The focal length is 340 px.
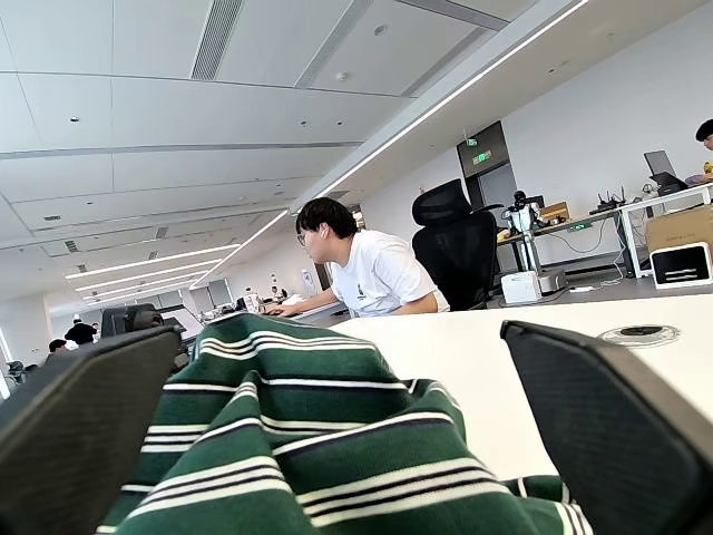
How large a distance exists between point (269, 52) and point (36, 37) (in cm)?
122.3

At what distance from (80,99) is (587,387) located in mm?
2916

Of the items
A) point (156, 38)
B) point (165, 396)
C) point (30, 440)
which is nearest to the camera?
point (30, 440)

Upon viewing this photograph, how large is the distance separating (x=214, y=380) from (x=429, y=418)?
9.0 cm

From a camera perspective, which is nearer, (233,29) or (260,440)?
(260,440)

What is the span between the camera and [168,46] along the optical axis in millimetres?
1940

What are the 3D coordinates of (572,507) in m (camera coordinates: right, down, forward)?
(0.091, 0.089, 0.140)

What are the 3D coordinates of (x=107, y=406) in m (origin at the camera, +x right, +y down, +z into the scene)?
(-0.047, 0.021, 0.064)

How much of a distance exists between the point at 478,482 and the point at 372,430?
34mm

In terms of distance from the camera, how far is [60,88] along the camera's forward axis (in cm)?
195.2

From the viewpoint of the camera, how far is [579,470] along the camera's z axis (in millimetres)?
63

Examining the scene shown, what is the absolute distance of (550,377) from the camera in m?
0.070

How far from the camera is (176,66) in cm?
208.2

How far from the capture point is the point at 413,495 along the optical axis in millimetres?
101

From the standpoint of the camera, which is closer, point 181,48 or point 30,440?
point 30,440

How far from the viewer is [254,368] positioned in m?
0.151

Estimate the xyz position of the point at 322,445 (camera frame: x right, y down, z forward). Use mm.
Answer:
(-10, 49, 110)

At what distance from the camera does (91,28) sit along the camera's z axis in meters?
1.691

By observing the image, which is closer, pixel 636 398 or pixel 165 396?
pixel 636 398

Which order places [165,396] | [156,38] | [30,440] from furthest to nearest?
[156,38] → [165,396] → [30,440]

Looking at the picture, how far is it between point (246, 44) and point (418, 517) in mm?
2654

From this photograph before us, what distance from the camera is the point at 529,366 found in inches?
3.07

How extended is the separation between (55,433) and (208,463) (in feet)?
0.195
